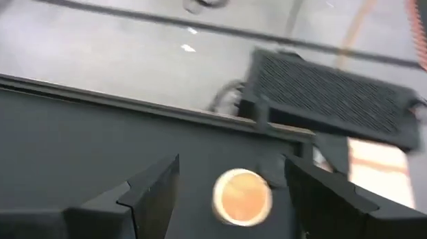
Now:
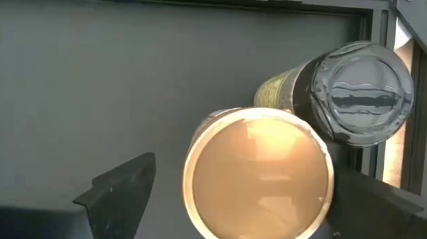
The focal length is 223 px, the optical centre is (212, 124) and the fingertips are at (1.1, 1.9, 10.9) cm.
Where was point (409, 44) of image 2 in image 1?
[326, 162]
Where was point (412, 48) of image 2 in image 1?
[329, 165]
